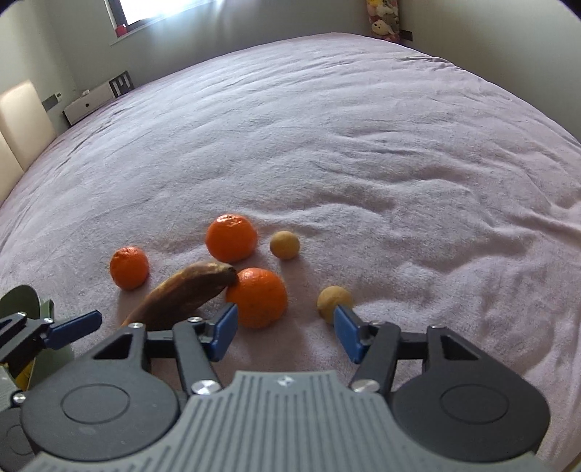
is the surface at column 455, row 279 further away than 100mm from cam
(Y/N)
Y
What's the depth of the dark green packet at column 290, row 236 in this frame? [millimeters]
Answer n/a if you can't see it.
n/a
The wrinkled pale purple cover at column 363, row 163 is how far from the camera? [millimeters]
Answer n/a if you can't see it.
308mm
How far from the camera would you say the surface at column 242, row 182 is? [millimeters]
330mm
